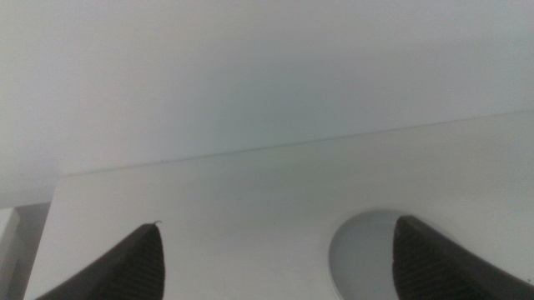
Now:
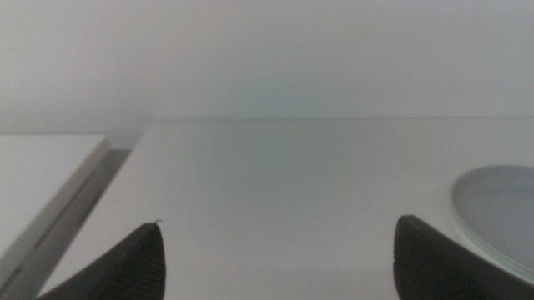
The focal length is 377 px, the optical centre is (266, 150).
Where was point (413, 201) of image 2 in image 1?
[306, 249]
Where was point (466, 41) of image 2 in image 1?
[345, 80]
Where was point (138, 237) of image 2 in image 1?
on the gripper
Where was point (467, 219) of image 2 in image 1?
[346, 263]
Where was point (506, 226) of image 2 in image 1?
[373, 266]
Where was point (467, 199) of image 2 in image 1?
[347, 240]
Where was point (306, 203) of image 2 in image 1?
[221, 268]
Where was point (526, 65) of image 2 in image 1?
[395, 92]
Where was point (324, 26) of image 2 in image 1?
[220, 82]
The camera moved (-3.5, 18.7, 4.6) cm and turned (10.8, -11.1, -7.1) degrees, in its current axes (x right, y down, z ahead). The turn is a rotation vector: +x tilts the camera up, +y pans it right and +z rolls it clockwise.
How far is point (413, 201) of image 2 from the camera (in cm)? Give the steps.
In image 1: (306, 249)
Lens distortion: small
With the camera's turn undone = (306, 249) rotated by (-10.8, 11.1, 7.1) degrees = (369, 345)
Parallax in y = 345 - 201 = 144 px
Pixels from centre = 345 - 150 = 195 px
Depth = (focal length · move down - pixels from centre · move ahead) / parallax = (377 · 18.7 - 195 · 4.6) / 144 = (7049.9 - 897) / 144 = 6152.9 / 144 = 42.7 cm
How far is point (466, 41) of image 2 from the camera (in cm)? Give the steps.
In image 1: (345, 80)
Lens distortion: small
With the camera's turn undone = (345, 80) rotated by (-10.8, 11.1, 7.1) degrees = (428, 165)
Parallax in y = 165 - 41 = 124 px
Pixels from centre = 165 - 150 = 15 px
Depth = (focal length · move down - pixels from centre · move ahead) / parallax = (377 · 18.7 - 15 · 4.6) / 124 = (7049.9 - 69) / 124 = 6980.9 / 124 = 56.3 cm
